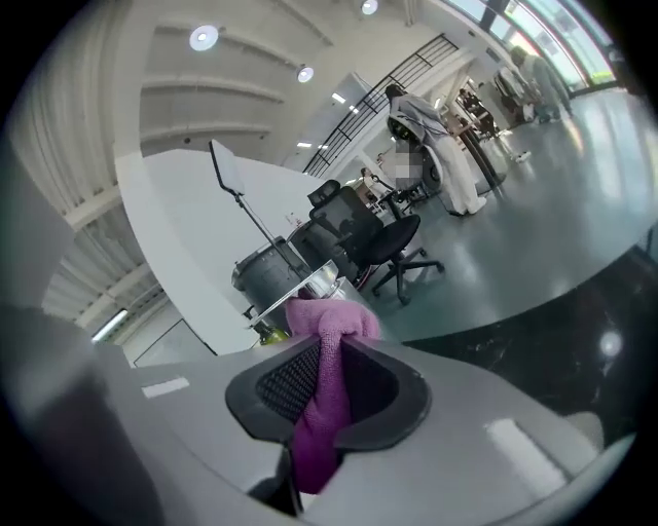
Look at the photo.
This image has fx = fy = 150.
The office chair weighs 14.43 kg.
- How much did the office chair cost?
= Can't tell from the photo.
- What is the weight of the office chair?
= 14.43 kg
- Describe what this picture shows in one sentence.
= A wide-angle view from a gripper holding a purple cloth in a bright indoor space, with an office chair, a large bin and people in the background.
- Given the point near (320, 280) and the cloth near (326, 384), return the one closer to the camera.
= cloth
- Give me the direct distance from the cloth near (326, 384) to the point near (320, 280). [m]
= 0.084
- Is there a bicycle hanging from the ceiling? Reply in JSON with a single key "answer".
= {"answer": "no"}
